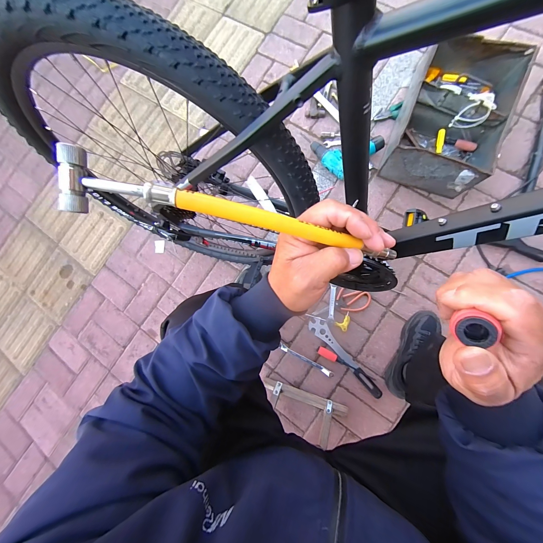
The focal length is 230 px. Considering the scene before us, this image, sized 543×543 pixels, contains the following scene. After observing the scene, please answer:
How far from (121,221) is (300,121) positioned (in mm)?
819

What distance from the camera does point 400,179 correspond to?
0.768 meters

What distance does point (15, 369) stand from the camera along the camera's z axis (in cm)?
93.6

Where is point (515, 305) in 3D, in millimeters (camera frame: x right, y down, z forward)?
(156, 21, 148)

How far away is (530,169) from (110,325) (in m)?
1.558

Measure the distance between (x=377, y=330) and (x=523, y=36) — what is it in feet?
3.708

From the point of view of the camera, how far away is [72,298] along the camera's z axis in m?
0.946

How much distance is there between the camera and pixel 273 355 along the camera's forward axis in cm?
81.2

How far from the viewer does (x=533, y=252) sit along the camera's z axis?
2.292 feet

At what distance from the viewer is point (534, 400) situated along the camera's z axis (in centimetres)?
21.2

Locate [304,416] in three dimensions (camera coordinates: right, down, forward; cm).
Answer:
(11.1, 48.4, 77.9)

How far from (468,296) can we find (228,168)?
2.856ft

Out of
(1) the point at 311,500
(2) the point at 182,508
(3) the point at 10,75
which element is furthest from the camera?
(3) the point at 10,75

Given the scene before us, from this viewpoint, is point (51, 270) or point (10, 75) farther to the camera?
point (51, 270)

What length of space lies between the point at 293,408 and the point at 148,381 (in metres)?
0.661

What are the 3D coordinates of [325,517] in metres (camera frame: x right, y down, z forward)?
(0.050, 0.226, 0.214)

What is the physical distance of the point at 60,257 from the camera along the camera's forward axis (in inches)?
38.44

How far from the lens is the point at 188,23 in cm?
91.8

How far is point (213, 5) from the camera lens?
0.958 metres

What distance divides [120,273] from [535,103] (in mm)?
1583

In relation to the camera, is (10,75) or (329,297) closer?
(10,75)

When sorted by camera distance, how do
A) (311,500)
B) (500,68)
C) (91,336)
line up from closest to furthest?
1. (311,500)
2. (500,68)
3. (91,336)

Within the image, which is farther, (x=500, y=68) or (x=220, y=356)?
(x=500, y=68)
